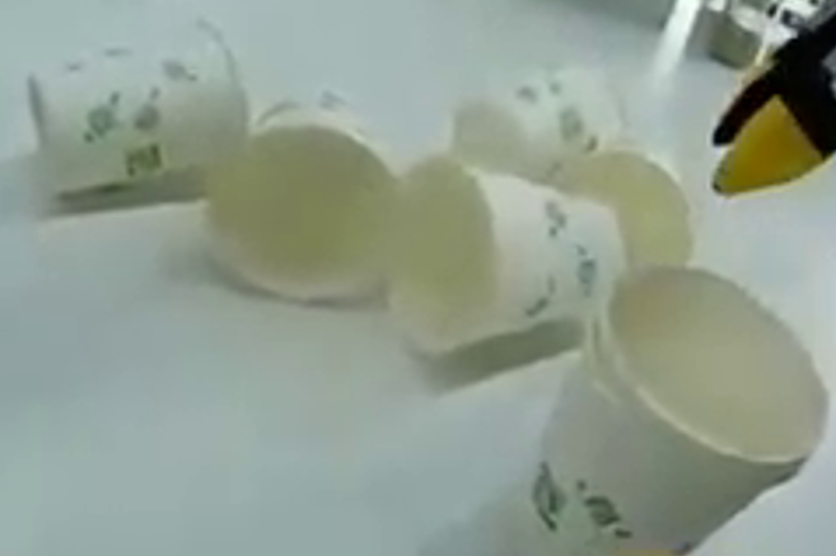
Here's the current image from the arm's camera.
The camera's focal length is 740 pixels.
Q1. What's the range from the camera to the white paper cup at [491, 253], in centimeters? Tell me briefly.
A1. Depth: 25.4 cm.

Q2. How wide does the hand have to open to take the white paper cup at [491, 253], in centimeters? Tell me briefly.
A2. I'd say 5.8 cm.

